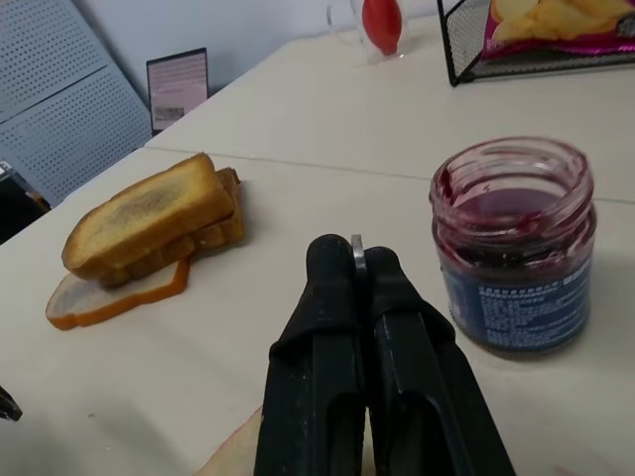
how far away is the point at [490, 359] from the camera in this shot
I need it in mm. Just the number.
175

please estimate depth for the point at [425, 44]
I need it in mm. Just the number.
506

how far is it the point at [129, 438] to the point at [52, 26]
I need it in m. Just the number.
1.384

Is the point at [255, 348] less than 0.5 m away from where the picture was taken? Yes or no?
yes

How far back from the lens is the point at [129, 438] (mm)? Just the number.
214

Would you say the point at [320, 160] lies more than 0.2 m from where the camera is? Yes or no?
yes

